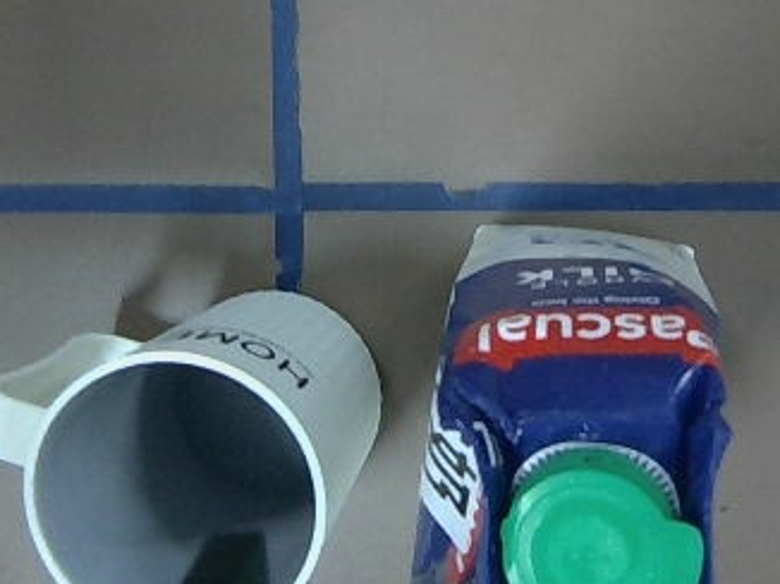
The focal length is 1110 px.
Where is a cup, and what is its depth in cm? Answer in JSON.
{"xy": [233, 422], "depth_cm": 39.0}
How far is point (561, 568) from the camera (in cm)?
19.3
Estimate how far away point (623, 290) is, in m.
0.24
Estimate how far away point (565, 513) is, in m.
0.19
